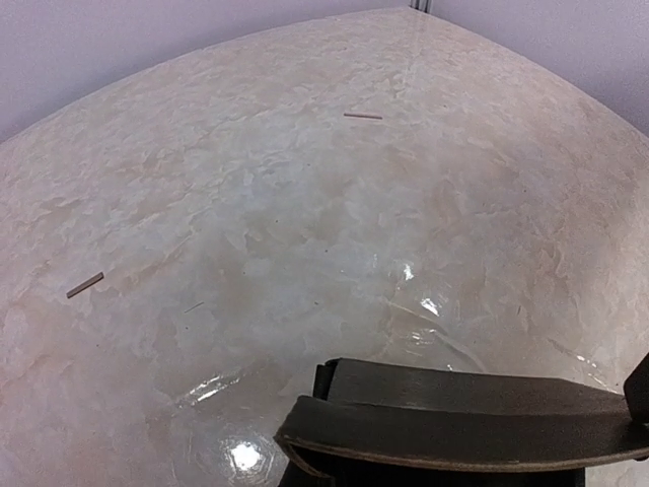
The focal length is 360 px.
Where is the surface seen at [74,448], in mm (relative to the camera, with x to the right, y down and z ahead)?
(-134, 109, 136)

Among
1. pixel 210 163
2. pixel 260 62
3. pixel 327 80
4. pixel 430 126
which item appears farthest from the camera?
pixel 260 62

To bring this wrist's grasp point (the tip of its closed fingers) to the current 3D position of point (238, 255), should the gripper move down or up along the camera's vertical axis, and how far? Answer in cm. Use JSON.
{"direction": "up", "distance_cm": 4.4}

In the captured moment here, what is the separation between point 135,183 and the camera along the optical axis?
0.258 m

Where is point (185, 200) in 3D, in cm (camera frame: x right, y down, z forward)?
(-10.2, -3.2, 24.6)

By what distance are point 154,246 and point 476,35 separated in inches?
23.61

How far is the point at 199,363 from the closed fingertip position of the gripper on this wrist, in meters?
0.106

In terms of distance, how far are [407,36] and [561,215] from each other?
37.5 centimetres

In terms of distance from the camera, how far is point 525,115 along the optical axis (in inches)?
13.51

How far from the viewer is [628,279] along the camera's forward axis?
21.0 centimetres

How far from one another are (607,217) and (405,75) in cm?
26.7

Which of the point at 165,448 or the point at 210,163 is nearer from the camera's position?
the point at 165,448

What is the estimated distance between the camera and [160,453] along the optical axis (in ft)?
0.469

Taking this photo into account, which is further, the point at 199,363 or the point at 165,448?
the point at 199,363

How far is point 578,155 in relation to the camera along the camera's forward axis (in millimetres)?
303

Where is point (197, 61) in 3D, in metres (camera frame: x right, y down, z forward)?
(-0.165, -0.235, 0.400)

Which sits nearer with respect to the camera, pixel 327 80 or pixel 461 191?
pixel 461 191

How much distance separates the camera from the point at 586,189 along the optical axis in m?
0.271

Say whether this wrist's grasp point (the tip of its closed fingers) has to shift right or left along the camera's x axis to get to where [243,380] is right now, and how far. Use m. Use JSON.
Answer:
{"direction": "left", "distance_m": 0.043}

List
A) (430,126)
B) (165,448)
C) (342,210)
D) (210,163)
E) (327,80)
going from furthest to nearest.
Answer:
(327,80) → (430,126) → (210,163) → (342,210) → (165,448)

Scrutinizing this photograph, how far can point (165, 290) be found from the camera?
0.658ft

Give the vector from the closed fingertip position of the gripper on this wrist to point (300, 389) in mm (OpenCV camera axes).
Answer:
(-14, 21, 74)

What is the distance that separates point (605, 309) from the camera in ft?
0.638

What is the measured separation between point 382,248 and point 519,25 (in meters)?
0.574

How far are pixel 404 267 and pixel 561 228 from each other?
14.1cm

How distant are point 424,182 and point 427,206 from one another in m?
0.026

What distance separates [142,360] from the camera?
0.565 ft
